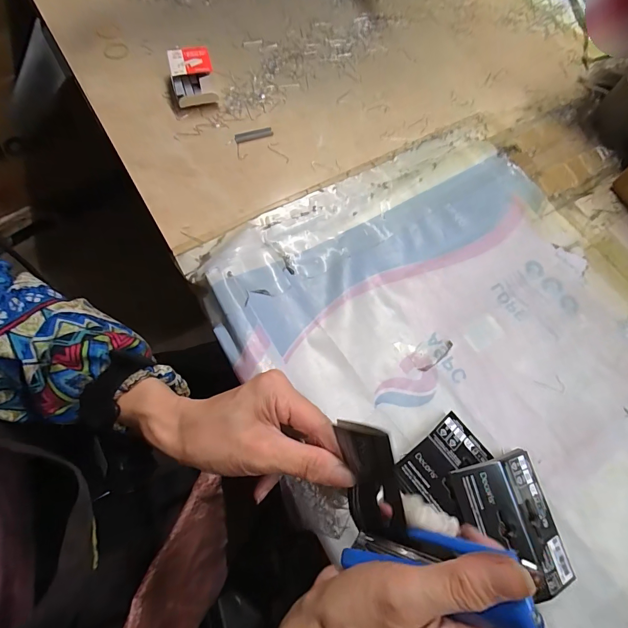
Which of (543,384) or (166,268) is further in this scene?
(166,268)

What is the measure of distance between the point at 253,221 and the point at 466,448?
12.34 inches

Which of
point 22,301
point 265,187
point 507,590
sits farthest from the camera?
point 265,187

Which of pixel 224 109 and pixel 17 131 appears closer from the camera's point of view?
pixel 224 109

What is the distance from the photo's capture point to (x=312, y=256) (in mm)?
404

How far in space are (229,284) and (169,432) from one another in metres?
0.168

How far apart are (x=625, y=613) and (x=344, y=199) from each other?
453 mm

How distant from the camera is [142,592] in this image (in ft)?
1.141

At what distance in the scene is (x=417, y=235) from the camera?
0.424 metres

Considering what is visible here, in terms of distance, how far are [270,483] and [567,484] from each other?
267 millimetres

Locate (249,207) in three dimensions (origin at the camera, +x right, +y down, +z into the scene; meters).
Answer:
(-0.074, -0.122, 0.422)

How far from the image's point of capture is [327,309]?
0.379 metres

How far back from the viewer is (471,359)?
14.43 inches

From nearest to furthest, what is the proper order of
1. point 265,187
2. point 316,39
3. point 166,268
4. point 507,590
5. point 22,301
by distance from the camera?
point 507,590
point 22,301
point 265,187
point 316,39
point 166,268

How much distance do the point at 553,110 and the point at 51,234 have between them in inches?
48.66

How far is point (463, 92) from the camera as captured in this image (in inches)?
20.57

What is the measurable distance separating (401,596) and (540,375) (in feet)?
0.911

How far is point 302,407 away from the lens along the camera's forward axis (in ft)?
0.761

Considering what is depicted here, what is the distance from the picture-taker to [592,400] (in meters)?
0.355

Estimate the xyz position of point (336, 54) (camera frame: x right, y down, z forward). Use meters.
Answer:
(0.033, -0.380, 0.544)

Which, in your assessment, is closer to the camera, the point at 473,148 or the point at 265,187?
the point at 265,187

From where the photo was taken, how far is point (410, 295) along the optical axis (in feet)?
1.297

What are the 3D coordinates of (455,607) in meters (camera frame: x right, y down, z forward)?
(0.063, 0.130, 0.159)
